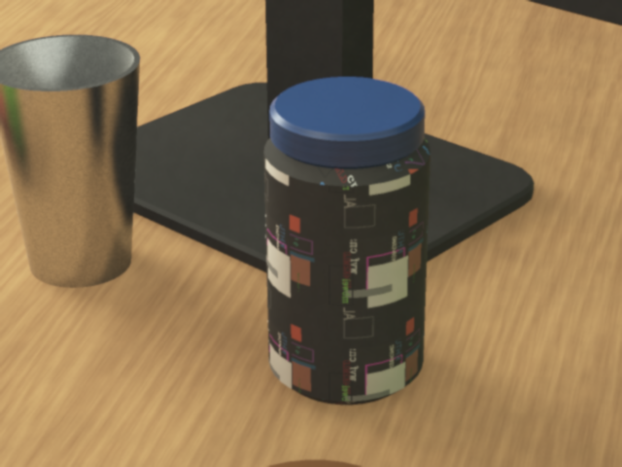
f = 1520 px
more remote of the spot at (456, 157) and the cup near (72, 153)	the spot at (456, 157)
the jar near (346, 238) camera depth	60.3 centimetres
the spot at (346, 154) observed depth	58.8 centimetres
